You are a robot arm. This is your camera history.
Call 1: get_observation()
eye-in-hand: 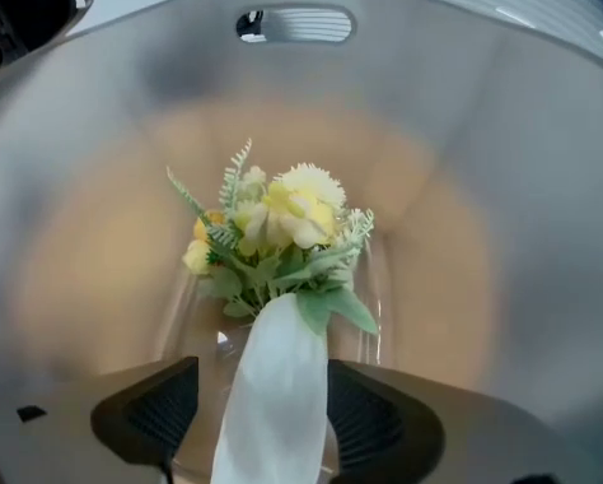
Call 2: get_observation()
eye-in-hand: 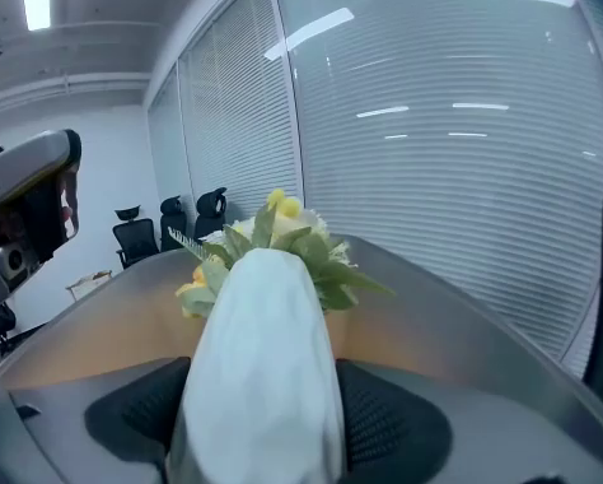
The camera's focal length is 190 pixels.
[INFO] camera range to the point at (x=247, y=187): 1017 mm.
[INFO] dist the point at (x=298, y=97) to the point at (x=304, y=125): 124 mm.
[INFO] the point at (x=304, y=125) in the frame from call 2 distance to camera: 732 mm.
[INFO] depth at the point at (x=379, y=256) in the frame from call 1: 250 mm.
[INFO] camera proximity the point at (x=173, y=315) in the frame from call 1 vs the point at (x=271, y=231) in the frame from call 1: The point at (x=271, y=231) in the frame from call 1.
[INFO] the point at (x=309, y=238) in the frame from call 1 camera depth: 144 mm.
